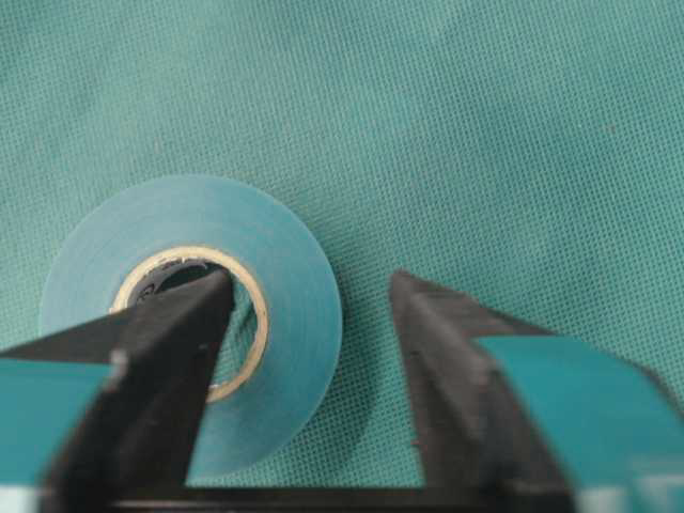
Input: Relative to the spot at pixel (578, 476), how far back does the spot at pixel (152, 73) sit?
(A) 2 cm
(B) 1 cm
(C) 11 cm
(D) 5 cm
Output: C
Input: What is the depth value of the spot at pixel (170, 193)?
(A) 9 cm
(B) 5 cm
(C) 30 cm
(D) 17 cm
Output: D
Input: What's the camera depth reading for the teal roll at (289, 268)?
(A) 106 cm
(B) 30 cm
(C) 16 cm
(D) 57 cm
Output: C
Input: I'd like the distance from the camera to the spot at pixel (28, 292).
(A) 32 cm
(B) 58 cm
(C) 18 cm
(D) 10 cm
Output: C
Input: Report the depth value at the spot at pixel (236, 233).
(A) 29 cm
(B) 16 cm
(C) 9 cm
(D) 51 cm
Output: B
